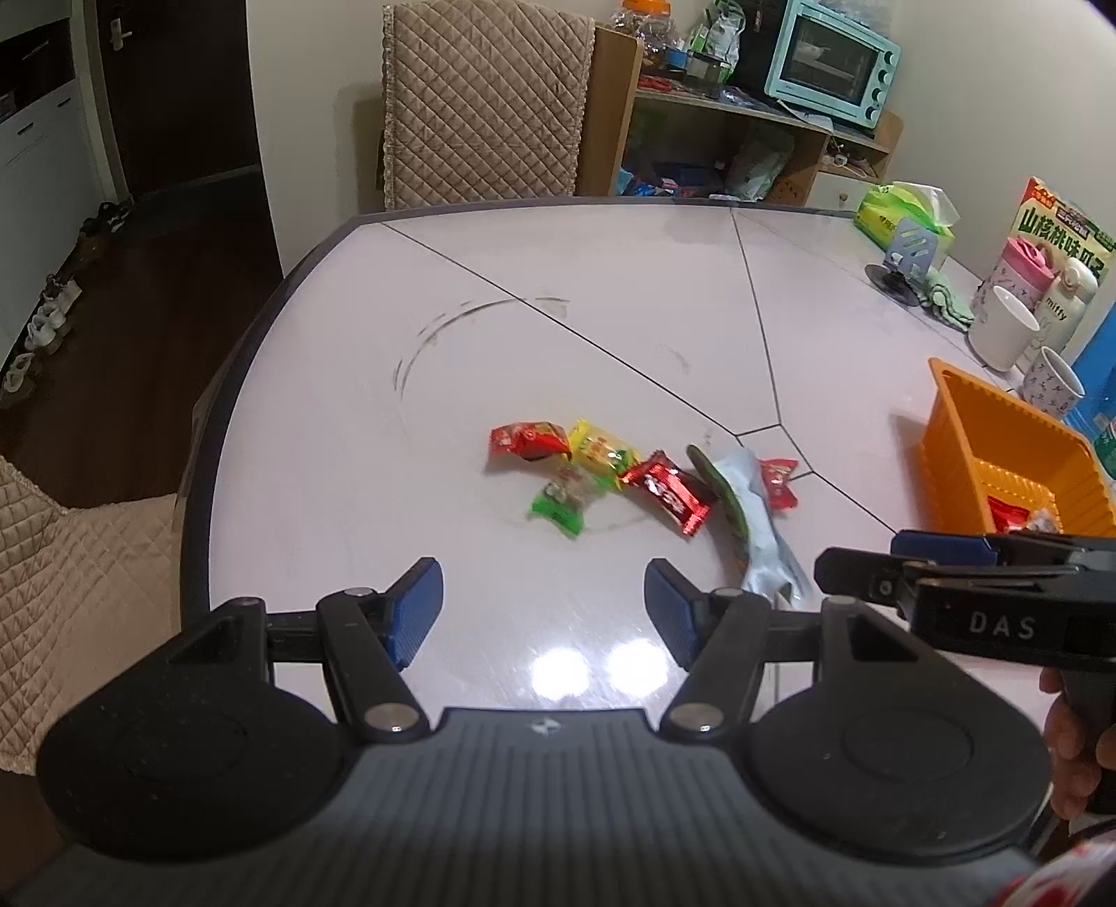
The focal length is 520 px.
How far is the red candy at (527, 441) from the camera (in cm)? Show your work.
True size: about 4.7 cm
Endpoints: (489, 443), (567, 440)
Size in pixels = sqrt((567 - 489)^2 + (443 - 440)^2) = 78 px
Distance = focal length * true size / size in pixels = 520 * 4.7 / 78 = 31.3 cm
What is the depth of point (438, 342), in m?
0.375
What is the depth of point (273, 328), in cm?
37.0
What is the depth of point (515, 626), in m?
0.250
